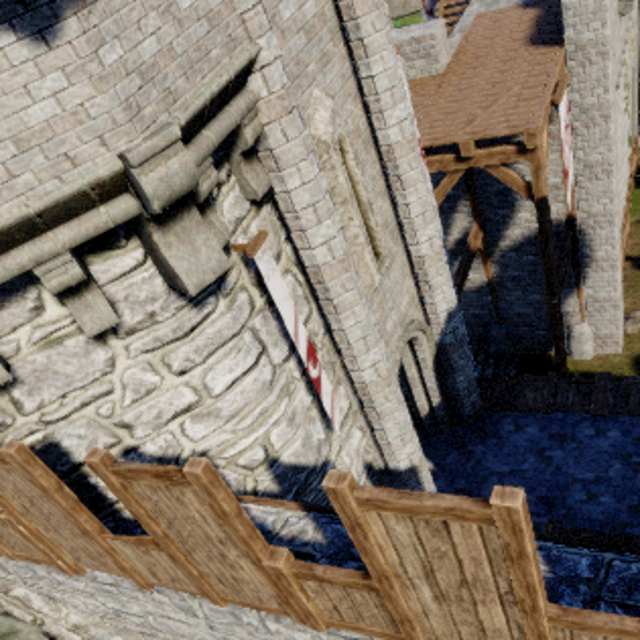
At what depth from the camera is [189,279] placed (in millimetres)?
5879

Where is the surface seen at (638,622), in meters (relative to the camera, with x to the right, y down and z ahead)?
(1.94, 1.85, 3.69)

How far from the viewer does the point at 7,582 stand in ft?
27.9

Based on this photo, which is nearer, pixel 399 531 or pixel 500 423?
pixel 399 531

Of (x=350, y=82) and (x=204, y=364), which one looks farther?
(x=350, y=82)

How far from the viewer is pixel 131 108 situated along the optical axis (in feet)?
16.6

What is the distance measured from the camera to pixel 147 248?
5.98 meters

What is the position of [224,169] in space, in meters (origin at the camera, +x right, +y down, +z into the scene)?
(-0.95, -1.47, 6.86)

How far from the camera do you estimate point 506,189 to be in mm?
18859

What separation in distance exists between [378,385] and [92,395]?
3953mm

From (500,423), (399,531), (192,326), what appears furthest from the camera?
(500,423)

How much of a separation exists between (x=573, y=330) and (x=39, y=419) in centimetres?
1819

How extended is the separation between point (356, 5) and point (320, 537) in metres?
6.62

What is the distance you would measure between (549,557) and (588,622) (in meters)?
1.30

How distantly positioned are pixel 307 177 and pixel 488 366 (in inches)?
636

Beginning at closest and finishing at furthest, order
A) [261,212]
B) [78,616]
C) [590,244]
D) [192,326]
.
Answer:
1. [192,326]
2. [261,212]
3. [78,616]
4. [590,244]

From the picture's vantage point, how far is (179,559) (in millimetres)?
5490

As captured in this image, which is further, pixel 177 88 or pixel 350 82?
pixel 350 82

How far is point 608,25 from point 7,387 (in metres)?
15.1

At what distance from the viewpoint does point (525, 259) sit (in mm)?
20049

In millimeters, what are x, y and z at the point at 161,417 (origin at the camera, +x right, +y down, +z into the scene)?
(-1656, 1058, 6816)

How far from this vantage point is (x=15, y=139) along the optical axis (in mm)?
4818

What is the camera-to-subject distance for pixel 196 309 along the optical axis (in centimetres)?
654
